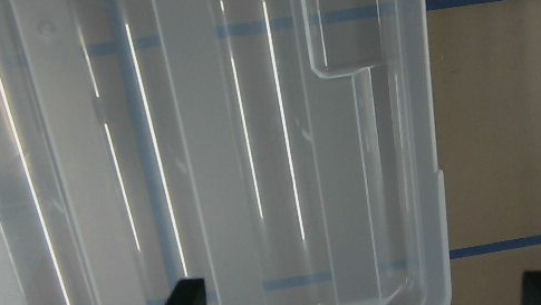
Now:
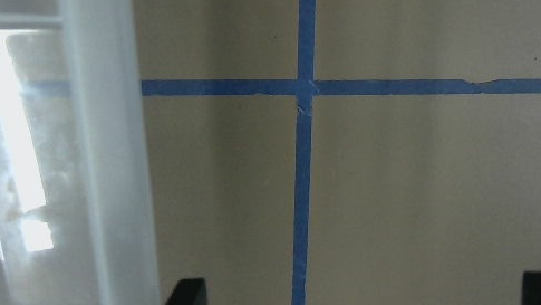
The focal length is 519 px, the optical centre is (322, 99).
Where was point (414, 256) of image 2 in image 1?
[511, 136]
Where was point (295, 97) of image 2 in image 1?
hidden
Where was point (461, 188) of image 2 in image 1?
[540, 74]
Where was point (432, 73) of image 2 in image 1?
out of view
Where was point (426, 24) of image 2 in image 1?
out of view
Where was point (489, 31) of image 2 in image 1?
out of view
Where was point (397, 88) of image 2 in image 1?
out of view
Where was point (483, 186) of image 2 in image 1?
out of view
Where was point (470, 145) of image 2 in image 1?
out of view
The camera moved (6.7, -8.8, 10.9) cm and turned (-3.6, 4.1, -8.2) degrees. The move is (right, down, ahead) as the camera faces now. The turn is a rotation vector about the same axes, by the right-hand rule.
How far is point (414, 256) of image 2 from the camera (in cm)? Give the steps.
Match in image 1: (511, 136)
Lens distortion: small
Without the rotation = (511, 136) rotated by (3.6, -4.1, 8.2) degrees = (465, 126)
Shift in y = 126 − 256 = -130 px
Pixels from centre = 126 − 99 = 27 px
Depth = (focal length × move down − pixels from centre × move ahead) ÷ shift = (519 × (-8.8) − 27 × 10.9) ÷ (-130) = (-4567.2 − 294.3) ÷ (-130) = -4861.5 ÷ (-130) = 37.4 cm
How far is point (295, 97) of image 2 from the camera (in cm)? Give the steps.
Match in image 1: hidden, so can't triangulate
Depth ≈ 32.3 cm
